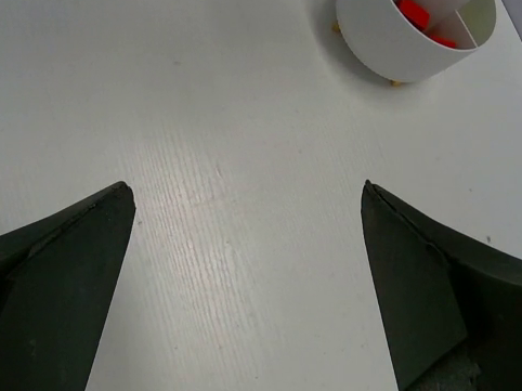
Query: For the dish at column 373, row 21 to come late in a sideways sweep across the picture, which side should the sweep start on, left or right?
Result: left
Query: If you stood opposite the camera facing the lens, which side is the dish at column 373, row 21 on, right or left?
Result: left
